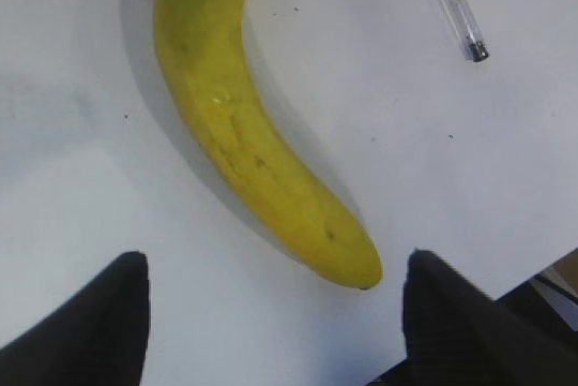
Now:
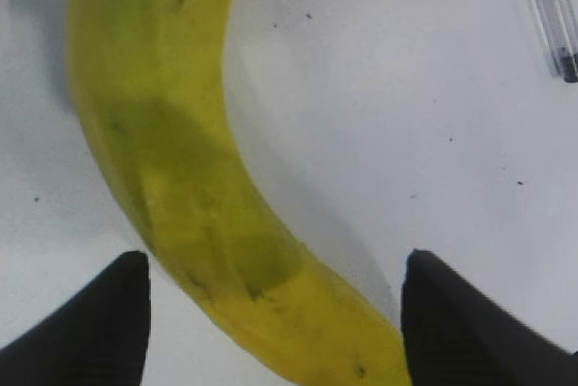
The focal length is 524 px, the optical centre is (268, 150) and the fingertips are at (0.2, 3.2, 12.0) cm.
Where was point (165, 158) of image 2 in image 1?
[208, 68]
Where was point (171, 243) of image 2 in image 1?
[209, 123]
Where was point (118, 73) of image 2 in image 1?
[184, 18]
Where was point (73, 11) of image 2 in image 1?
out of view
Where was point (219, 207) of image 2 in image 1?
[238, 104]
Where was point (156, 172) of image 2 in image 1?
[203, 76]
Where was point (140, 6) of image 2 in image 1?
out of view
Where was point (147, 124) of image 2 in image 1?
[199, 47]
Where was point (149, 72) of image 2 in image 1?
[201, 19]
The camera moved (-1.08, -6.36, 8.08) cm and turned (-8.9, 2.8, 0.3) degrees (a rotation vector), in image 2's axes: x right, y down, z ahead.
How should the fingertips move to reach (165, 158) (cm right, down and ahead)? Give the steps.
Same point in image 1: (208, 68)
Lens distortion: small
With the camera's turn undone = (208, 68) rotated by (8.9, -2.8, -0.3) degrees = (178, -19)
Disparity in y = -19 − 158 = -177 px
Pixels from centre = -19 − 150 = -169 px
Depth = (focal length × move down − pixels from centre × move ahead) ÷ disparity = (524 × (-6.36) − (-169) × 8.08) ÷ (-177) = (-3332.64 − (-1365.52)) ÷ (-177) = -1967.12 ÷ (-177) = 11.1 cm
Right of the camera = (x − centre x) × depth ÷ focal length = (165 − 268) × 11.1 ÷ 524 = -2.2 cm
Down from the camera = (y − centre y) × depth ÷ focal length = (158 − 150) × 11.1 ÷ 524 = 0.2 cm
Offset = (right, down, depth) − fingertips = (-2.2, 0.2, 11.1) − (0.2, 3.2, 12.0) = (-2.4, -3.0, -0.9) cm
If I closed now, would that point be between the fingertips? no
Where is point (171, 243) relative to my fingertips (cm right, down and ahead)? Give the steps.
Same point in image 1: (209, 123)
Lens distortion: small
With the camera's turn undone = (209, 123) rotated by (8.9, -2.8, -0.3) degrees = (181, 40)
Disparity in y = 40 − 243 = -203 px
Pixels from centre = 40 − 150 = -110 px
Depth = (focal length × move down − pixels from centre × move ahead) ÷ disparity = (524 × (-6.36) − (-110) × 8.08) ÷ (-203) = (-3332.64 − (-888.8)) ÷ (-203) = -2443.84 ÷ (-203) = 12.0 cm
Right of the camera = (x − centre x) × depth ÷ focal length = (171 − 268) × 12.0 ÷ 524 = -2.2 cm
Down from the camera = (y − centre y) × depth ÷ focal length = (243 − 150) × 12.0 ÷ 524 = 2.1 cm
Offset = (right, down, depth) − fingertips = (-2.2, 2.1, 12.0) − (0.2, 3.2, 12.0) = (-2.4, -1.1, 0.0) cm
If I closed now, would that point be between the fingertips? maybe
